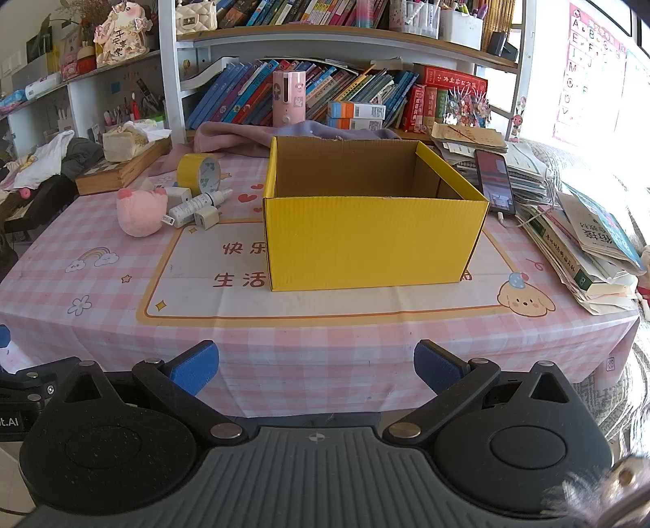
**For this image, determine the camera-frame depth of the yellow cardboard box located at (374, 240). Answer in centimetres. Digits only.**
30.6

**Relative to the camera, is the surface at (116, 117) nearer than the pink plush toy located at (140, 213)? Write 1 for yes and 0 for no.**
0

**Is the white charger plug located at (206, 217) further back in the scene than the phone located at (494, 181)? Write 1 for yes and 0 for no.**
0

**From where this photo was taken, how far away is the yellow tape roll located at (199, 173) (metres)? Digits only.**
0.456

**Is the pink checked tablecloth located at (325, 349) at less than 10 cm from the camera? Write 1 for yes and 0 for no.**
0

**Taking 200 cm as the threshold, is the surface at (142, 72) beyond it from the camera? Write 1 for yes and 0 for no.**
0

